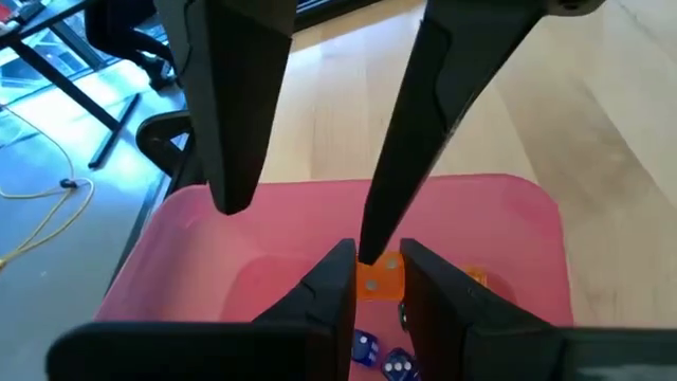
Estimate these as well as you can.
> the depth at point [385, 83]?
12.3 inches
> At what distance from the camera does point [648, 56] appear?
8.8 inches
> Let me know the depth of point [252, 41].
3.6 inches
